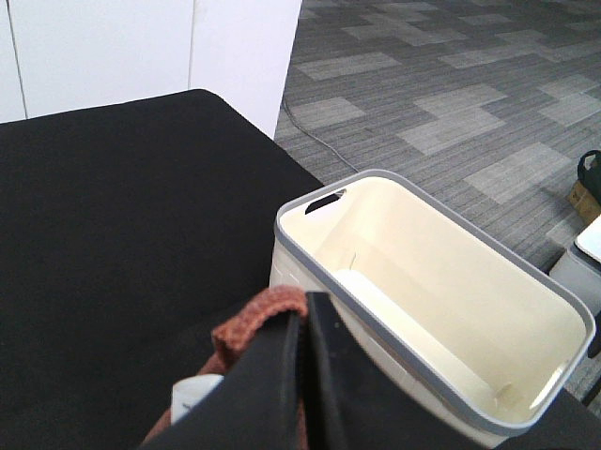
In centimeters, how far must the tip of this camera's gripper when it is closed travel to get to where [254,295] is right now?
62.7

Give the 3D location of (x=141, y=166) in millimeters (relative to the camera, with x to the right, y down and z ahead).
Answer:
(-314, -76, 927)

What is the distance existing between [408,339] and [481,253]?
0.183 meters

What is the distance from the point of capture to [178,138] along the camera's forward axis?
1.032 meters

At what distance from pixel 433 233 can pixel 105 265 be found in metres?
0.502

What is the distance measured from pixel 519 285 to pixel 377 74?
2936 mm

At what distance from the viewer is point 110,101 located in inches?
43.69

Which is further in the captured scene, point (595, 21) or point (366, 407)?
point (595, 21)

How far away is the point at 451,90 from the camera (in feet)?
11.060

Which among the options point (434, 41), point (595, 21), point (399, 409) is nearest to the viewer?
point (399, 409)

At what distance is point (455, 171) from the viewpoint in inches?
99.62

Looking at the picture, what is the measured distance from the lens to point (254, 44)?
1.337 metres

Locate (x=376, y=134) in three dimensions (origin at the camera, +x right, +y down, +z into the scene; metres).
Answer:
(0.443, -0.403, 2.663)

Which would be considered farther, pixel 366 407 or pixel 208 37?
pixel 208 37

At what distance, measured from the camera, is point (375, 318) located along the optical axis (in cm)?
49.1

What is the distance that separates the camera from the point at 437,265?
2.286 ft

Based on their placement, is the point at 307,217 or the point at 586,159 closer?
the point at 307,217

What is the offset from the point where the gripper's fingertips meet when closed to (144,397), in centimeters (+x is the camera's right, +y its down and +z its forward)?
(-19.1, 20.8, 45.7)

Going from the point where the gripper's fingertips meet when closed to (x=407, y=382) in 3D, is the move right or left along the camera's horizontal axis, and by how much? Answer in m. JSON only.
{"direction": "right", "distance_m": 0.113}

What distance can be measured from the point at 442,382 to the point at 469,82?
137.29 inches

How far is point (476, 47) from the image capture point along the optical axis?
13.973 feet

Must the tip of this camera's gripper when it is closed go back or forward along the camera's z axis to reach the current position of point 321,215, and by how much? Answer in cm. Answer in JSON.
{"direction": "forward", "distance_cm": 55.0}

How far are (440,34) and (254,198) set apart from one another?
4.045 meters

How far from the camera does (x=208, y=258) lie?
2.543 feet

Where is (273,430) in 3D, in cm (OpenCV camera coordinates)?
(-0.3, 3.0, 6.2)

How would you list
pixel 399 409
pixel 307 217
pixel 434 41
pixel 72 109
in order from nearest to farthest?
pixel 399 409, pixel 307 217, pixel 72 109, pixel 434 41

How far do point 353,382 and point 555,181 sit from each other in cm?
297.1
